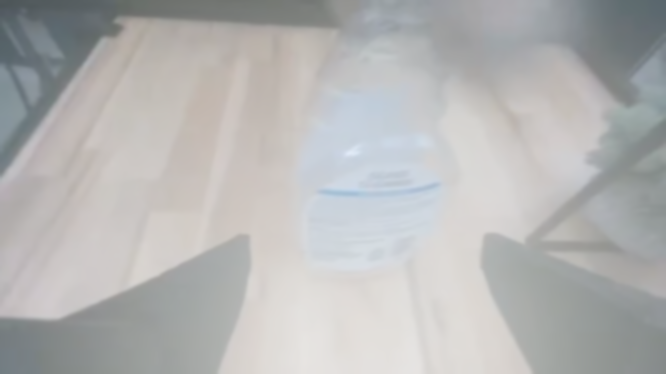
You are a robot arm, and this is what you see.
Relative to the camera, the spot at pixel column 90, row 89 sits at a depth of 39 centimeters.
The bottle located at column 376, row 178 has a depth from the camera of 19 centimeters.
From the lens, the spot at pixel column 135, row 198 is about 30 centimeters away.
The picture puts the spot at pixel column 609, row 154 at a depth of 28 centimeters.
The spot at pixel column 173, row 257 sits 27 centimeters from the camera.
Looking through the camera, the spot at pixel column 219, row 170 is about 33 centimeters away.
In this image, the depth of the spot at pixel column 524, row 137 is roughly 41 centimeters.
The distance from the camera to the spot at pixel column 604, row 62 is 53 centimeters.
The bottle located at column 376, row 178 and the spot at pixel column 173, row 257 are 19 centimeters apart.
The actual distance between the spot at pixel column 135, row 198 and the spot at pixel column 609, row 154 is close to 42 centimeters.
